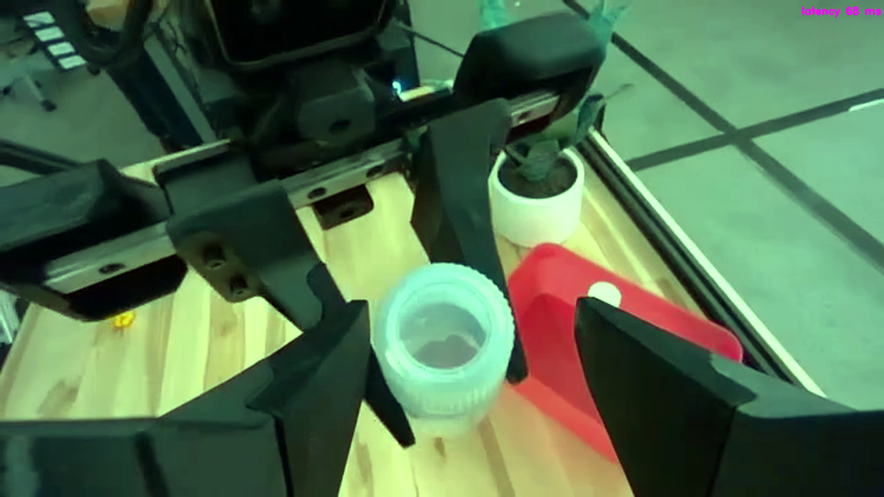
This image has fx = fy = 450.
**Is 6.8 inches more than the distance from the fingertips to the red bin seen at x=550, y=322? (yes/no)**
No.

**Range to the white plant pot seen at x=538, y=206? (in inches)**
17.9 inches.

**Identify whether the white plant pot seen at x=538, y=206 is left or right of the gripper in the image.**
Right.

